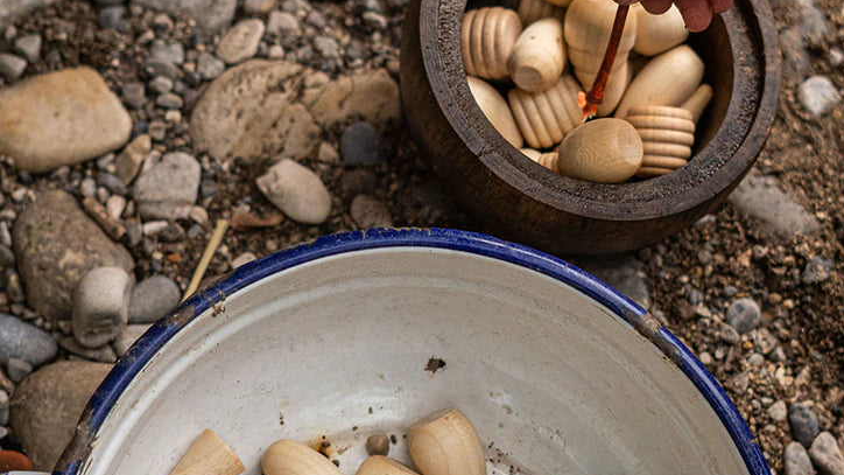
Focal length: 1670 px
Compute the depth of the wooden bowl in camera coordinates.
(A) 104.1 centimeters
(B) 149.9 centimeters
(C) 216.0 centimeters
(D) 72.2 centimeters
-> (D) 72.2 centimeters
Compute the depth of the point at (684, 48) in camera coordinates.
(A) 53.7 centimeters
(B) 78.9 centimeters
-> (B) 78.9 centimeters
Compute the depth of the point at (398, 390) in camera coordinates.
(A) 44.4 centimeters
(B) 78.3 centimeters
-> (B) 78.3 centimeters
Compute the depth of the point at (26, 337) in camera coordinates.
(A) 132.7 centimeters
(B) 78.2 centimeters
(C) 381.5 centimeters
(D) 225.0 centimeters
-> (B) 78.2 centimeters
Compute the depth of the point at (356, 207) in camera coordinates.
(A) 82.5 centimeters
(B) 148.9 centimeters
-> (A) 82.5 centimeters
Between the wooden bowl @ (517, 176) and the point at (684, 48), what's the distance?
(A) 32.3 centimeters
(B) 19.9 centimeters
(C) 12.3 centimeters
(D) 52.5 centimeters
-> (C) 12.3 centimeters
